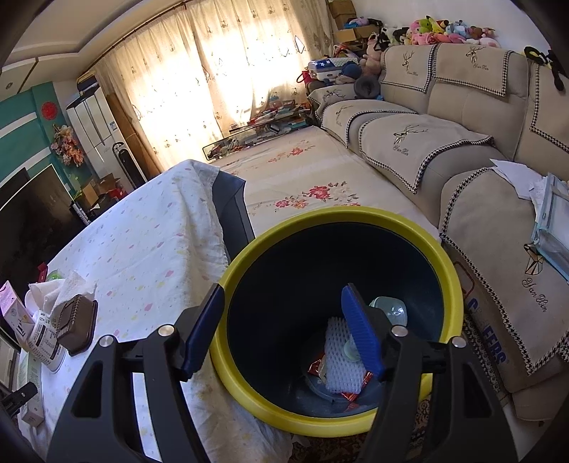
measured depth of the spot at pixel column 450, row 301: 13.2 cm.
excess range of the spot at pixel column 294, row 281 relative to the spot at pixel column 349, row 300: 18.3 cm.
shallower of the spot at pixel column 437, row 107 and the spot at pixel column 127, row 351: The spot at pixel column 127, row 351.
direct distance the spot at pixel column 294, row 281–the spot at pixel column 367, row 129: 110.9 cm.
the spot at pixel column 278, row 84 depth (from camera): 220.5 cm.
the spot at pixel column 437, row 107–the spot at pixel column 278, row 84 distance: 190.5 cm.
